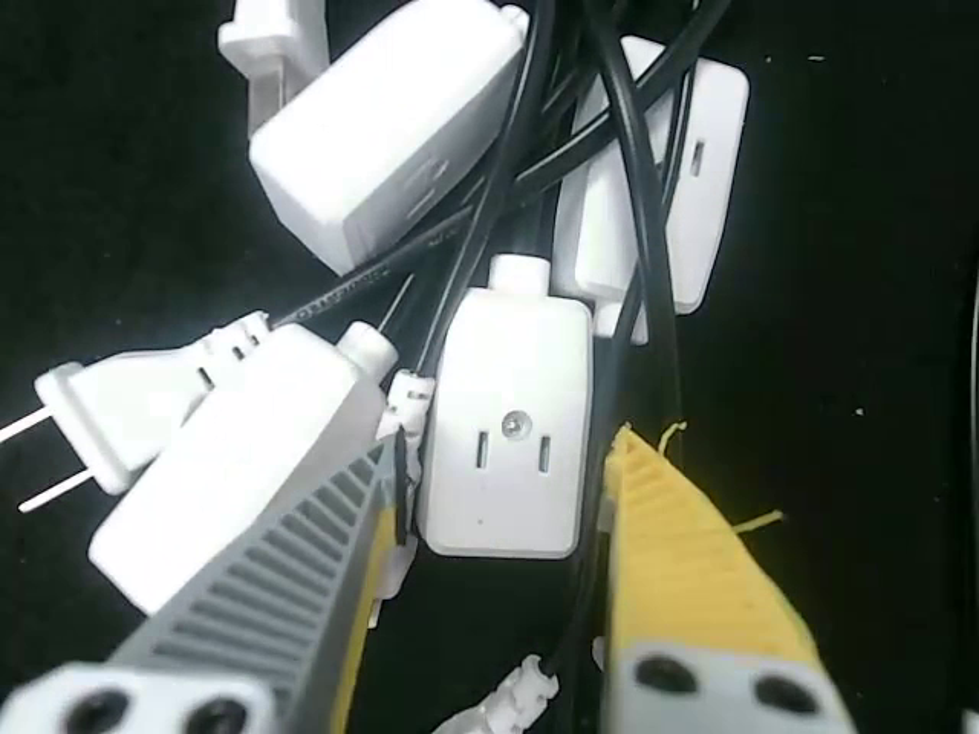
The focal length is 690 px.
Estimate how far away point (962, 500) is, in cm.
17.4
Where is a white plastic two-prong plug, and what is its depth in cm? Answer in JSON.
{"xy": [120, 405], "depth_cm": 12.1}
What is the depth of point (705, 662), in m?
0.074
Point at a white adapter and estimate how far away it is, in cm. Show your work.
Position in the image: (508, 427)
Opposite edges: (494, 556), (525, 258)
Size in pixels = √((525 − 494)² + (556 − 258)²) = 300 px
Physical size ≈ 5.6 cm
Distance from the camera = focal length × physical size ÷ size in pixels = 690 × 5.6 ÷ 300 = 12.9 cm
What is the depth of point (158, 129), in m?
0.139
